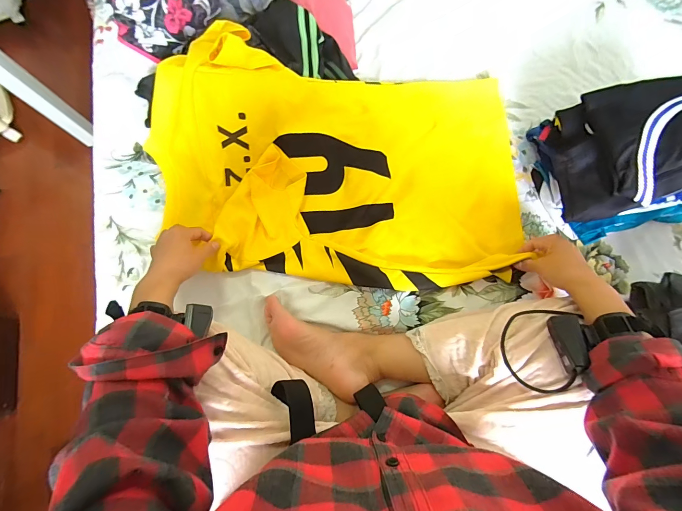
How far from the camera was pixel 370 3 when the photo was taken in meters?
0.694

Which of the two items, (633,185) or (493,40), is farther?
(493,40)

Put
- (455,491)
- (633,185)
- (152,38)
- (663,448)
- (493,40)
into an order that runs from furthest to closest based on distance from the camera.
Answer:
(493,40) > (152,38) > (633,185) > (663,448) > (455,491)

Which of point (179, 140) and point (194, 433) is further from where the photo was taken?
point (179, 140)

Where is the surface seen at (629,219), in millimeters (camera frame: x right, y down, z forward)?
(528, -66, 582)

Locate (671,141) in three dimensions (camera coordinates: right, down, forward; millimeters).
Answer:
(470, -161, 452)

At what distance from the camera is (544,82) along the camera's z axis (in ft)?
2.172

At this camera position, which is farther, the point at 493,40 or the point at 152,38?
the point at 493,40

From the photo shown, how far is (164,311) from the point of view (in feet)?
1.232

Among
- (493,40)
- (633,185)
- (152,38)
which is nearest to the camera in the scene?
(633,185)

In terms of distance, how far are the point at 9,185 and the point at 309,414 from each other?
4.303ft

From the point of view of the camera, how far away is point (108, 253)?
1.775 feet

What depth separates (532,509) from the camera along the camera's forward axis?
0.219 meters

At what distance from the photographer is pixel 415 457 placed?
0.928ft

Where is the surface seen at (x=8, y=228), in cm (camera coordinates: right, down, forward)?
(-109.3, -8.9, 104.5)

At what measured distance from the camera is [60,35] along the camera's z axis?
1.298 m

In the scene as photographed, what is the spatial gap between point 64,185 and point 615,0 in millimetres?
1698

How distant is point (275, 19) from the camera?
57.6 centimetres

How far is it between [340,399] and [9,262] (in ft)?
4.001

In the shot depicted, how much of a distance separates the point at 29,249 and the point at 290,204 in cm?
109.6

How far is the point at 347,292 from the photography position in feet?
1.841

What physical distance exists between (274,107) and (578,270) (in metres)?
0.525

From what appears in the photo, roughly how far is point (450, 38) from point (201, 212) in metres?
0.634
